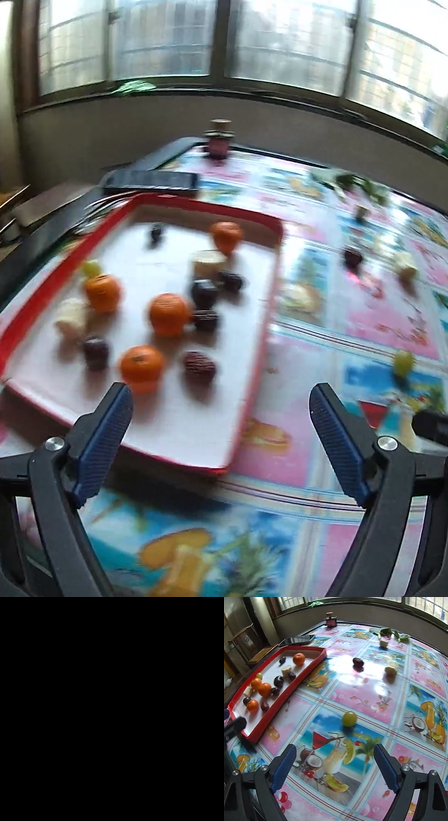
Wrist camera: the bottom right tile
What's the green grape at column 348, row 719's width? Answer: 23 mm.
